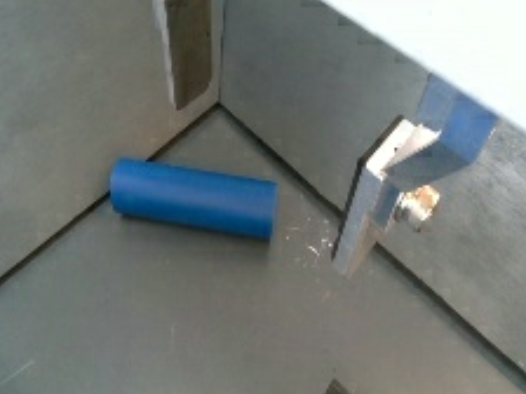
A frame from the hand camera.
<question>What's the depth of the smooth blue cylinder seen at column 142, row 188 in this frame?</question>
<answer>Seen from the camera, the smooth blue cylinder seen at column 142, row 188 lies at a depth of 33.1 centimeters.</answer>
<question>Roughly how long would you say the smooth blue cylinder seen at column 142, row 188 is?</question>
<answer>Measured along its longest side, the smooth blue cylinder seen at column 142, row 188 is about 14.7 centimeters.</answer>
